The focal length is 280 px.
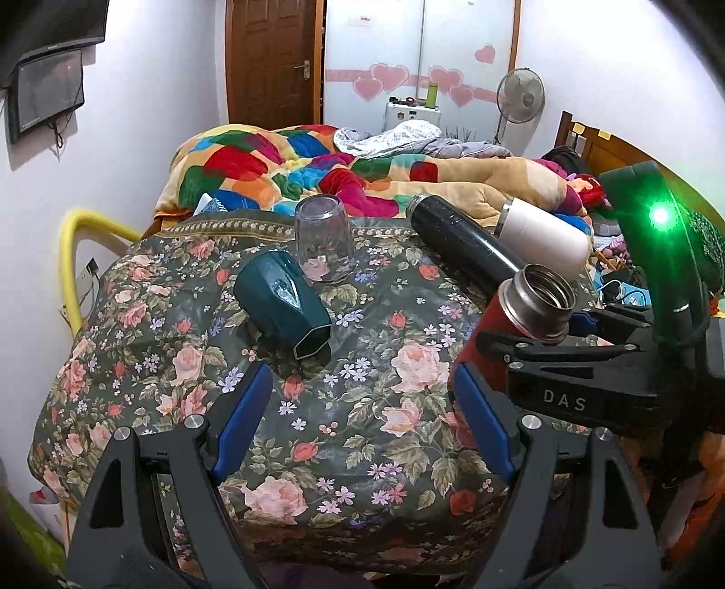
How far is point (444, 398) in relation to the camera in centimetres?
22.3

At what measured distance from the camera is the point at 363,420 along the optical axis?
0.686 feet

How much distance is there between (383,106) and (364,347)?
6.738 ft

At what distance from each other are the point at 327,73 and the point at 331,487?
2189 millimetres

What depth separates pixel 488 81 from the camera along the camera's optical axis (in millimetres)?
1550

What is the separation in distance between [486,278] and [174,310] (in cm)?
38.0

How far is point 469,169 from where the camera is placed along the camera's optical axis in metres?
0.690

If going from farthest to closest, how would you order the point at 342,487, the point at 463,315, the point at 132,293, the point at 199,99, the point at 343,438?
the point at 199,99 → the point at 132,293 → the point at 463,315 → the point at 343,438 → the point at 342,487

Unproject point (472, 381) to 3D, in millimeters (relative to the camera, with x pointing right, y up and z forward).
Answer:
(42, -35, 98)

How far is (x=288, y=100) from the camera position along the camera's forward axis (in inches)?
81.40

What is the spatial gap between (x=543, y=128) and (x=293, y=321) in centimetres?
207.8

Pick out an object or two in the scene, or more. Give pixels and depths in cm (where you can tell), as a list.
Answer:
- clear glass (324, 244)
- teal faceted cup (285, 303): 22.2 cm
- colourful quilt (281, 167): 73.4 cm
- red flask (521, 317): 14.3 cm

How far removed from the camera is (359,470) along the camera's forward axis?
0.180 metres

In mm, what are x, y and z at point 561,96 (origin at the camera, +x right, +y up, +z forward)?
(1263, 1245, 1092)

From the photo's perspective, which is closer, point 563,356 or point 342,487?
point 563,356

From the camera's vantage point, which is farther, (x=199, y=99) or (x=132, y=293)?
(x=199, y=99)

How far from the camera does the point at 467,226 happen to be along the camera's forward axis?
0.306 metres

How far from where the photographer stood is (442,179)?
725 mm
